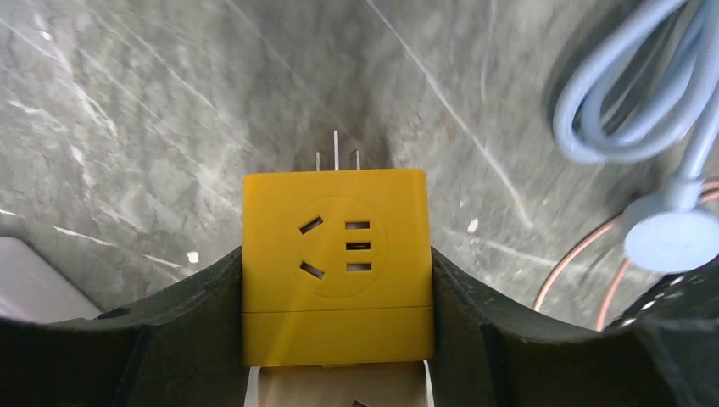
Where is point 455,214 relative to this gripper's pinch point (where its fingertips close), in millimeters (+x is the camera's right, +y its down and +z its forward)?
(55, -13, 36)

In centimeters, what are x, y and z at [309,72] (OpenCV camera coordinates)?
(-2.0, -5.3, 14.4)

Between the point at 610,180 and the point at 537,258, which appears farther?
the point at 537,258

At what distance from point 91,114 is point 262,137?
0.220 ft

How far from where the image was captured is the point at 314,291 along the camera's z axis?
10.9cm

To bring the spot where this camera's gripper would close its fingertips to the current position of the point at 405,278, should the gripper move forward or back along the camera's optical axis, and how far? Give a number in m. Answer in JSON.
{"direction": "back", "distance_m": 0.039}

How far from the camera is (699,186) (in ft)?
0.491

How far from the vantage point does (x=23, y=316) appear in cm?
15.5

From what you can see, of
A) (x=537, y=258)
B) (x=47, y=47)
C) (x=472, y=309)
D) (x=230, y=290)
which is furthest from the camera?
(x=537, y=258)

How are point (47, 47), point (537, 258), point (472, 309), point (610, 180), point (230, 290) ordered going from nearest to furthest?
point (472, 309) → point (230, 290) → point (47, 47) → point (610, 180) → point (537, 258)

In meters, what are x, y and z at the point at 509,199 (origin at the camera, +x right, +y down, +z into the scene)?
(0.076, -0.003, 0.184)

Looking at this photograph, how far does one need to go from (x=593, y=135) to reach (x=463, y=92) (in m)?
0.059

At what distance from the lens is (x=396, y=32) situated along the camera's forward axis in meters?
0.140

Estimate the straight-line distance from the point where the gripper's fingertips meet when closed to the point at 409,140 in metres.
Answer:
0.056

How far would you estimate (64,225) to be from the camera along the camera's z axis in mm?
167

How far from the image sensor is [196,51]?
0.137 m

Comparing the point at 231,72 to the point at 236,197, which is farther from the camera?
the point at 236,197

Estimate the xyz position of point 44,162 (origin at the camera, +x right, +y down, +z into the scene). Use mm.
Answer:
(-132, -18, 152)

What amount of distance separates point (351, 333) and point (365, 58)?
0.103 meters

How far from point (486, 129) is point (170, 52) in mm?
133

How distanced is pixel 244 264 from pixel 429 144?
0.316ft

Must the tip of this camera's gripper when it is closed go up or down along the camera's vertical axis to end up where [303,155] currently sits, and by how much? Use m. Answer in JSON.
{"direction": "up", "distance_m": 0.040}

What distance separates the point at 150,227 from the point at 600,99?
0.686 feet

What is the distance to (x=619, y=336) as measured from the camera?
0.039m

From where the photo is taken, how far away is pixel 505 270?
20.7 cm

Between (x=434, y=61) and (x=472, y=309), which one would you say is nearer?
(x=472, y=309)

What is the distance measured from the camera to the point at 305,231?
0.368 ft
